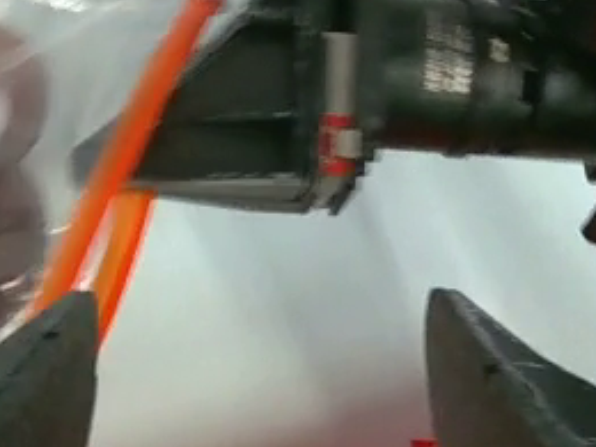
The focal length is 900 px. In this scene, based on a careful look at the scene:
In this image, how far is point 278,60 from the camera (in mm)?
296

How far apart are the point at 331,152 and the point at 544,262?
29.1 cm

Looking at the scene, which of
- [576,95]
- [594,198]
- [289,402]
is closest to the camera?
[576,95]

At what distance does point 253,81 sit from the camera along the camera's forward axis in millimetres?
294

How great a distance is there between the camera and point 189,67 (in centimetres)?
29.4

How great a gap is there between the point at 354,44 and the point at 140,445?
220mm

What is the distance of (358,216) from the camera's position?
1.585 feet

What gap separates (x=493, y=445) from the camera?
4.35 inches

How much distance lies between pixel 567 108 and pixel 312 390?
0.211m

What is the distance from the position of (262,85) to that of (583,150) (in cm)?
11.4

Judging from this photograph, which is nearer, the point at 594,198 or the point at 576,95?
the point at 576,95

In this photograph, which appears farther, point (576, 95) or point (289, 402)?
point (289, 402)

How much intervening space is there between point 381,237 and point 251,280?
0.082 meters

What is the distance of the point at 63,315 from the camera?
132 mm

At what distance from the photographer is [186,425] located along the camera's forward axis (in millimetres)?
418

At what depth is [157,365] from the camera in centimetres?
41.8

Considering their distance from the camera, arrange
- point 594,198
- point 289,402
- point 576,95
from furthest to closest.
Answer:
point 594,198, point 289,402, point 576,95

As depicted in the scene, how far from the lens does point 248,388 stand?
435 mm

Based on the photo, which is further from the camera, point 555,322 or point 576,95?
point 555,322

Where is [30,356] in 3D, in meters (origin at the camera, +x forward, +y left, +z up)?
(0.112, 0.034, -0.017)

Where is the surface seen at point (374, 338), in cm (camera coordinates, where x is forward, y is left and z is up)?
(47.2, -3.9, -5.9)

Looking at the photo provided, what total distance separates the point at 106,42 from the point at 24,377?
329 mm

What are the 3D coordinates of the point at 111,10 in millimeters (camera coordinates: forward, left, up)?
(433, 93, 106)
